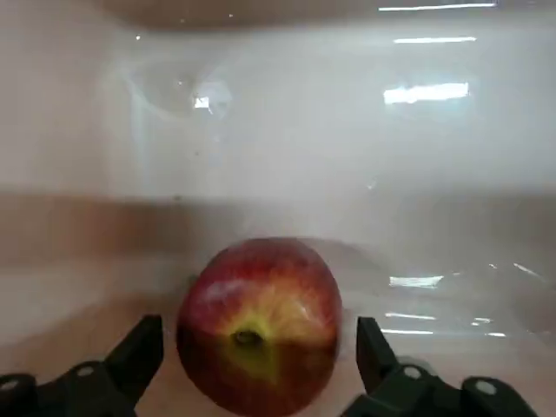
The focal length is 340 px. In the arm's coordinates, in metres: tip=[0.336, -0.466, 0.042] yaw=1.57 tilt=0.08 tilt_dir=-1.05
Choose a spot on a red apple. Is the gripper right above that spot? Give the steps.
Red apple: at (261, 321)
Spot straight below the gripper: (261, 322)
Gap right in the picture ≈ 0.003 m
Gap up in the picture ≈ 0.011 m
Picture right, in the arm's axes = (cos(yaw), sin(yaw)) = (cos(1.57), sin(1.57)) = (0.001, 1.000)
Picture up, in the arm's axes = (-sin(yaw), cos(yaw)) = (-1.000, 0.001)
Move = gap right * picture right + gap up * picture up = 0.003 * (0.001, 1.000) + 0.011 * (-1.000, 0.001) = (-0.011, 0.003) m
Target = tip + move = (0.336, -0.466) + (-0.011, 0.003) = (0.325, -0.463) m
Length of the move = sqrt((-0.011)^2 + 0.003^2) = 0.011 m
Lined up (within 0.02 m)? 0.011 < 0.02, so yes
